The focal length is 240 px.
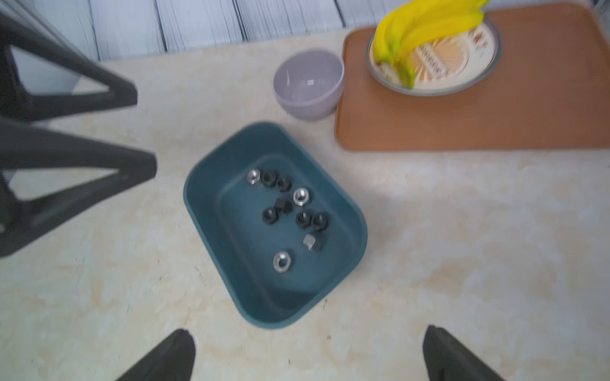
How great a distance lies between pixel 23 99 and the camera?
156 mm

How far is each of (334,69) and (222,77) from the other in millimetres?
265

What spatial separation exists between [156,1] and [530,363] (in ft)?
2.856

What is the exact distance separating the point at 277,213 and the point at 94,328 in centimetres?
30.1

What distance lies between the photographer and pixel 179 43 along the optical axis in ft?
1.996

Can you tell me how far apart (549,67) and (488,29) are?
0.100 metres

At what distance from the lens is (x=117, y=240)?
403 millimetres

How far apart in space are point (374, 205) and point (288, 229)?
0.402ft

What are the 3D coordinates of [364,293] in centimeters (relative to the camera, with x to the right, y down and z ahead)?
(7.1, 11.5, 28.4)

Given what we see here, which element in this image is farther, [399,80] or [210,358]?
[399,80]

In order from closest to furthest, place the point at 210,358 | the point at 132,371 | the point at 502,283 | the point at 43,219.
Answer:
the point at 132,371 → the point at 43,219 → the point at 502,283 → the point at 210,358

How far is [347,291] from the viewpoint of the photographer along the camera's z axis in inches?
11.41

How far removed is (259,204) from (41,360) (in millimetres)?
366

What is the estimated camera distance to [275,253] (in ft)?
1.084

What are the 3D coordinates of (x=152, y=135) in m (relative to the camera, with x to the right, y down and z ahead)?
(-0.307, -0.103, 0.495)

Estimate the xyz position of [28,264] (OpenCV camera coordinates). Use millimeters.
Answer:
(-477, 118, 423)

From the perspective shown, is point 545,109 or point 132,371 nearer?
point 132,371

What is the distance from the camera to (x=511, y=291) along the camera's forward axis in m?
0.252

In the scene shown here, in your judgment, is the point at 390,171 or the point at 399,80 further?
the point at 399,80

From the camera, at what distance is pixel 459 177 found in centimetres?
31.6

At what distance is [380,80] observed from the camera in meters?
0.383

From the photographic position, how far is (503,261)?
0.265 metres

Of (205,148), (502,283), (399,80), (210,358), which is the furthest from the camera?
(205,148)
